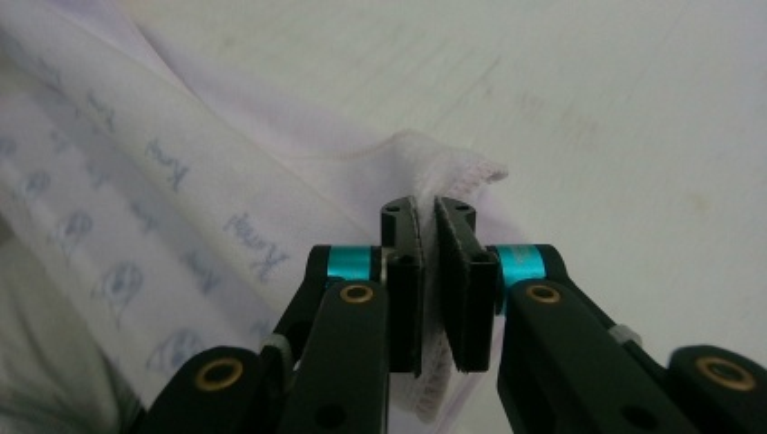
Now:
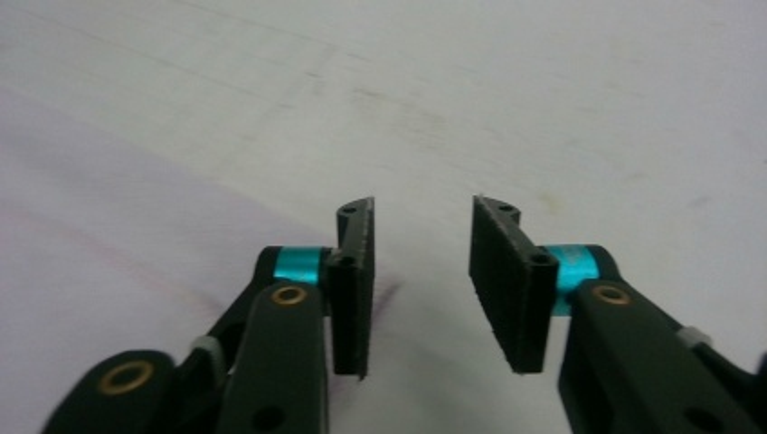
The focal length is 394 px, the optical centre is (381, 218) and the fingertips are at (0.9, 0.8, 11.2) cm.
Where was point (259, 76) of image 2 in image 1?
[435, 78]
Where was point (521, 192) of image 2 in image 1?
[670, 192]
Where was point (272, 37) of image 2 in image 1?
[445, 46]
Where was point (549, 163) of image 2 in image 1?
[697, 171]
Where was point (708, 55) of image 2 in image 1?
out of view
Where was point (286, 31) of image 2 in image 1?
[457, 43]
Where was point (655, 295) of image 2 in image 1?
out of view
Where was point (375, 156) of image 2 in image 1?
[536, 152]
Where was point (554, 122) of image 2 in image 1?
[703, 136]
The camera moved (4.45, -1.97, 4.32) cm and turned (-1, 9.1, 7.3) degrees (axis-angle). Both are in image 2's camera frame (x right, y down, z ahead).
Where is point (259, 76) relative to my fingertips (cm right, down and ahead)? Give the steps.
Same point in image 1: (435, 78)
Lens distortion: small
Without the rotation = (435, 78) rotated by (1, -9.1, -7.3) degrees = (354, 69)
Disparity in x = 354 - 259 = 95 px
Pixels from centre = 354 - 381 = -27 px
Depth = (focal length × move right - pixels from centre × move ahead) / disparity = (394 × 4.45 - (-27) × 4.32) / 95 = (1753.3 - (-116.64)) / 95 = 1869.94 / 95 = 19.7 cm
Right of the camera = (x - centre x) × depth / focal length = (259 - 381) × 19.7 / 394 = -6.1 cm
Down from the camera = (y - centre y) × depth / focal length = (76 - 218) × 19.7 / 394 = -7.1 cm
From the fingertips = (right, down, depth) - fingertips = (-6.1, -7.1, 19.7) - (0.9, 0.8, 11.2) = (-7.0, -7.9, 8.5) cm
If I closed now, would that point be between the fingertips? no
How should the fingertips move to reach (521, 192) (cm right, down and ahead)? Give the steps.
Same point in image 1: (670, 192)
Lens distortion: small
Without the rotation = (670, 192) rotated by (1, -9.1, -7.3) degrees = (578, 158)
Disparity in x = 578 - 521 = 57 px
Pixels from centre = 578 - 381 = 197 px
Depth = (focal length × move right - pixels from centre × move ahead) / disparity = (394 × 4.45 - 197 × 4.32) / 57 = (1753.3 - 851.04) / 57 = 902.26 / 57 = 15.8 cm
Right of the camera = (x - centre x) × depth / focal length = (521 - 381) × 15.8 / 394 = 5.6 cm
Down from the camera = (y - centre y) × depth / focal length = (192 - 218) × 15.8 / 394 = -1.0 cm
From the fingertips = (right, down, depth) - fingertips = (5.6, -1.0, 15.8) - (0.9, 0.8, 11.2) = (4.7, -1.8, 4.6) cm
If I closed now, would that point be between the fingertips? no
